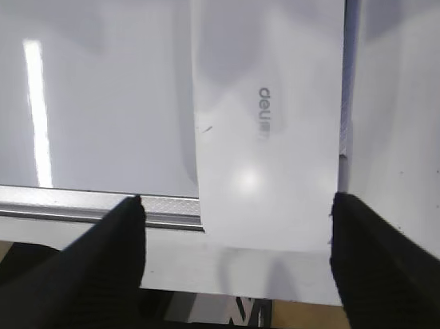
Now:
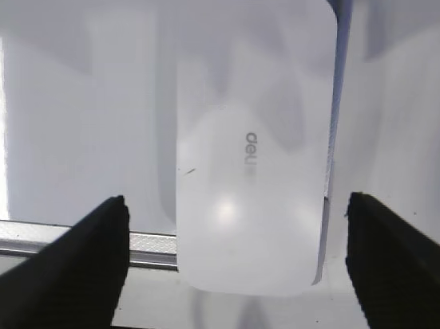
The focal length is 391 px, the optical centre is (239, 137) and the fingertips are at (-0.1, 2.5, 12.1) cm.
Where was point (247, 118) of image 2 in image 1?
[260, 74]
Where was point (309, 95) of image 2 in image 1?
[319, 51]
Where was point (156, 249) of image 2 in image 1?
[183, 212]
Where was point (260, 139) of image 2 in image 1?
[273, 95]
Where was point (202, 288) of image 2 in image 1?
[228, 245]
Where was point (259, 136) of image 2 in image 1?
[272, 91]
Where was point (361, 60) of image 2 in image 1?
[374, 35]
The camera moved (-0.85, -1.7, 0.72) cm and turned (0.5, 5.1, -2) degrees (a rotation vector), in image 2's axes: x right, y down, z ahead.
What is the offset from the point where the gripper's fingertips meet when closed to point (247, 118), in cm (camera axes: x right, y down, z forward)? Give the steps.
In image 1: (260, 74)
Lens distortion: small
Corrected for the turn = (260, 74) rotated by (-0.5, -5.1, 2) degrees = (227, 78)
Shift in y = 78 − 118 = -40 px
Pixels from centre = 78 − 137 = -59 px
Depth = (focal length × move down − pixels from centre × move ahead) / shift = (391 × (-1.7) − (-59) × 0.72) / (-40) = (-664.7 − (-42.48)) / (-40) = -622.22 / (-40) = 15.6 cm
Right of the camera = (x − centre x) × depth / focal length = (247 − 239) × 15.6 / 391 = 0.3 cm
Down from the camera = (y − centre y) × depth / focal length = (118 − 137) × 15.6 / 391 = -0.8 cm
From the fingertips = (right, down, depth) − fingertips = (0.3, -0.8, 15.6) − (-0.1, 2.5, 12.1) = (0.4, -3.3, 3.5) cm
If I closed now, would that point be between the fingertips? no
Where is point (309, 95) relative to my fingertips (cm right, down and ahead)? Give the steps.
In image 1: (319, 51)
Lens distortion: small
Corrected for the turn = (319, 51) rotated by (-0.5, -5.1, 2) degrees = (286, 58)
Shift in y = 58 − 95 = -37 px
Pixels from centre = 58 − 137 = -79 px
Depth = (focal length × move down − pixels from centre × move ahead) / shift = (391 × (-1.7) − (-79) × 0.72) / (-37) = (-664.7 − (-56.88)) / (-37) = -607.82 / (-37) = 16.4 cm
Right of the camera = (x − centre x) × depth / focal length = (309 − 239) × 16.4 / 391 = 2.9 cm
Down from the camera = (y − centre y) × depth / focal length = (95 − 137) × 16.4 / 391 = -1.8 cm
From the fingertips = (right, down, depth) − fingertips = (2.9, -1.8, 16.4) − (-0.1, 2.5, 12.1) = (3.0, -4.3, 4.3) cm
If I closed now, would that point be between the fingertips? no
